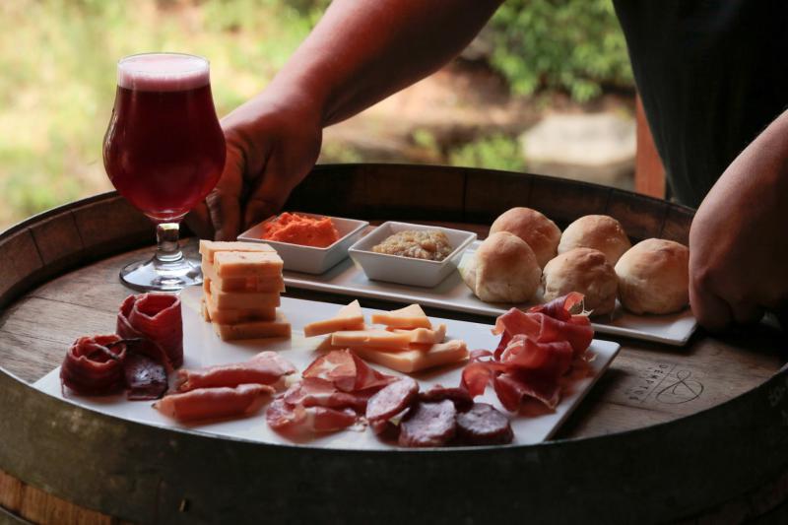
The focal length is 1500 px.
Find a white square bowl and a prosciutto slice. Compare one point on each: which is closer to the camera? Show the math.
White square bowl: at (311, 252), depth: about 116.0 cm
Prosciutto slice: at (531, 354), depth: about 95.4 cm
Compare the depths: 95.4 < 116.0
Closer to the camera: prosciutto slice
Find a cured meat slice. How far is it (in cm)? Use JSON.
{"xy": [214, 402], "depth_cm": 91.3}
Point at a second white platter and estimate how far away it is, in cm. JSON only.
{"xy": [477, 306], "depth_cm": 110.9}
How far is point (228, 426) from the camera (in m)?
0.912
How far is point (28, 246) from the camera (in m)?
1.165
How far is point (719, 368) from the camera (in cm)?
102.0
